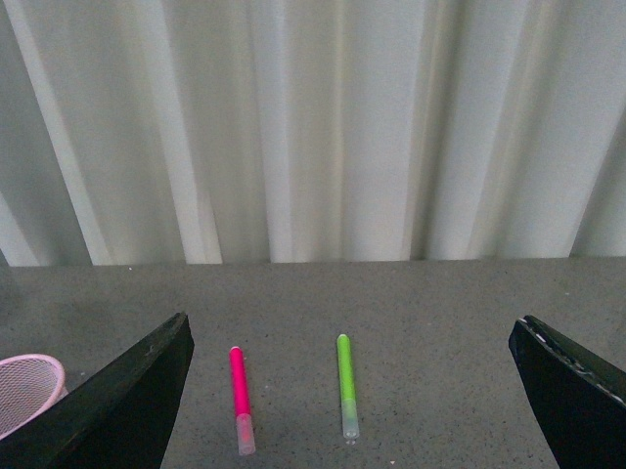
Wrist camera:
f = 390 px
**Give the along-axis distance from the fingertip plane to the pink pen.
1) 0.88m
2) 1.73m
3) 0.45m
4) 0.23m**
4

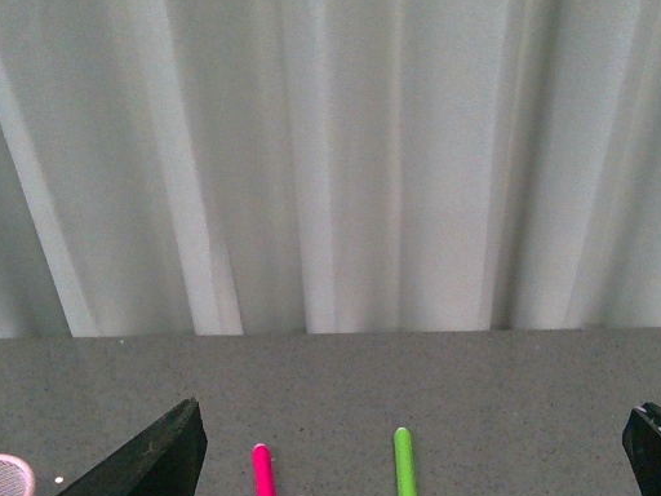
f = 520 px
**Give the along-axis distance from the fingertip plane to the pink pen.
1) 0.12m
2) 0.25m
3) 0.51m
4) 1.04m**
2

